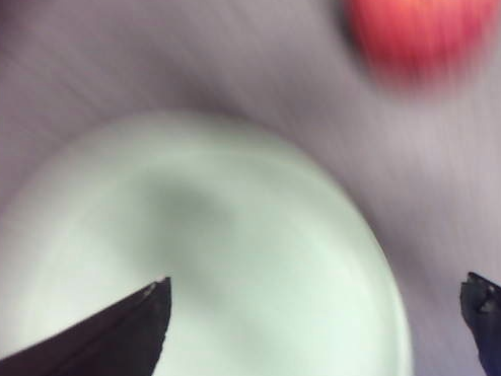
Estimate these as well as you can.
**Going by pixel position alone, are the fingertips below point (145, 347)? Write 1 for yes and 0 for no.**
0

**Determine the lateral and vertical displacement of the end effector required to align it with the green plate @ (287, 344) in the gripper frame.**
left 1.5 centimetres, then down 7.4 centimetres

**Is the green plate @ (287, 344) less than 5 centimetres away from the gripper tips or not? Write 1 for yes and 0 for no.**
0

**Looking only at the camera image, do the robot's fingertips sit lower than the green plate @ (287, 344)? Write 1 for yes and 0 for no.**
0

